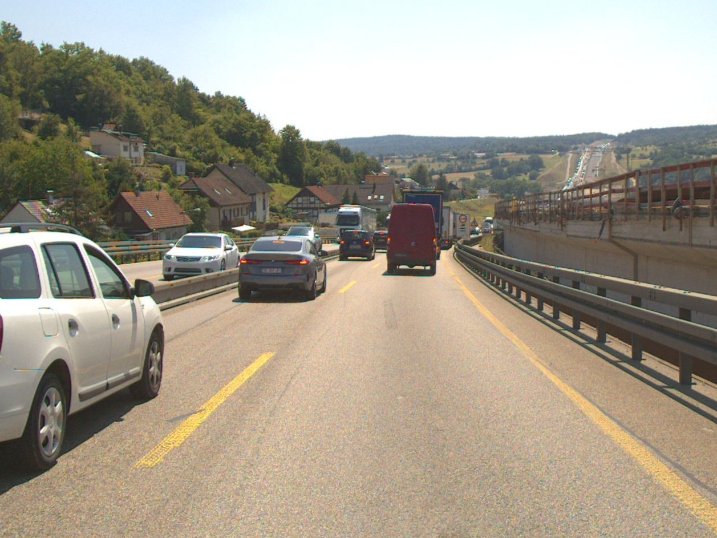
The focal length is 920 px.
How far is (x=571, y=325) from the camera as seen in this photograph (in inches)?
645

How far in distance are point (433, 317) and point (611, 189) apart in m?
21.4

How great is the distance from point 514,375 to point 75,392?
5.32 meters

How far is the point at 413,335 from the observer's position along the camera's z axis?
14.4 metres

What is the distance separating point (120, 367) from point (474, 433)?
114 inches

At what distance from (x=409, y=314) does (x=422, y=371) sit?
7.61 meters

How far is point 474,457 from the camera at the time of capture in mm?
6414

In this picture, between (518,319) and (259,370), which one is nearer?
(259,370)

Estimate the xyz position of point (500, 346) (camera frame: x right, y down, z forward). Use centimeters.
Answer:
(203, 105, 1310)

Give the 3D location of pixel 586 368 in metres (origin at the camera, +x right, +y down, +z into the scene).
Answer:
(2.76, 1.14, 11.07)

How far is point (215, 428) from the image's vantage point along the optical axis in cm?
730

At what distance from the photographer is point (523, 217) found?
215ft

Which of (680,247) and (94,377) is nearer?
(94,377)

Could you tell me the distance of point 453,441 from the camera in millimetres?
7049

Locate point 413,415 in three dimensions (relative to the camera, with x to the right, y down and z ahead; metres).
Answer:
(0.47, 1.19, 7.88)

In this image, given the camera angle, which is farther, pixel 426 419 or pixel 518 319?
pixel 518 319

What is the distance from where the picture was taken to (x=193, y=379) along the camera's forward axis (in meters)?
9.81

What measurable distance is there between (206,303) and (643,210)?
60.1ft

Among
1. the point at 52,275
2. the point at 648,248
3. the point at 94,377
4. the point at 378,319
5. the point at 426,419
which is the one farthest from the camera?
the point at 648,248

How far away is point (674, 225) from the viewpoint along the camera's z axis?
2867 cm

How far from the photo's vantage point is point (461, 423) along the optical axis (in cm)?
771

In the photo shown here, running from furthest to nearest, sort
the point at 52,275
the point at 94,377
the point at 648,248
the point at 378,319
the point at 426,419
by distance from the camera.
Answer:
the point at 648,248 > the point at 378,319 > the point at 426,419 > the point at 94,377 > the point at 52,275

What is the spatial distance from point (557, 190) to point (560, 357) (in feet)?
125
